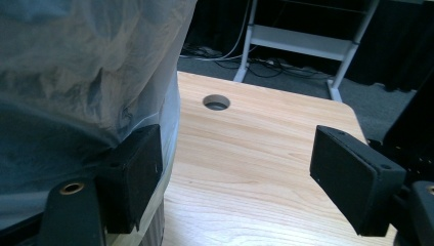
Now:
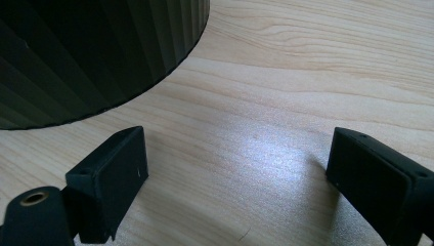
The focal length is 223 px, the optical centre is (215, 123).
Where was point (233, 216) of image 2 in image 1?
out of view
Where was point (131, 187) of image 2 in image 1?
on the gripper
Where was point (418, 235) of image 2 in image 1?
on the gripper
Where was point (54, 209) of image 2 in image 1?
on the gripper
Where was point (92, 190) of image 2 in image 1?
on the gripper
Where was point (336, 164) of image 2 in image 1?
on the gripper
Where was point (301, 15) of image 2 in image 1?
[253, 224]
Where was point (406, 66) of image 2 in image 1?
out of view
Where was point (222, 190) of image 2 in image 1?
out of view
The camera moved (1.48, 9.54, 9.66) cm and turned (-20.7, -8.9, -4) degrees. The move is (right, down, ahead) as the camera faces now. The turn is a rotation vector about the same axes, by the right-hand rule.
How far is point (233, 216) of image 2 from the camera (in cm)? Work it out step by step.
Match in image 1: out of view, so can't triangulate
Depth by eye ≈ 9.1 cm
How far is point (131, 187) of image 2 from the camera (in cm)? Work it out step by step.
Match in image 1: it moves with the camera, so can't triangulate
Depth by eye ≈ 7.6 cm
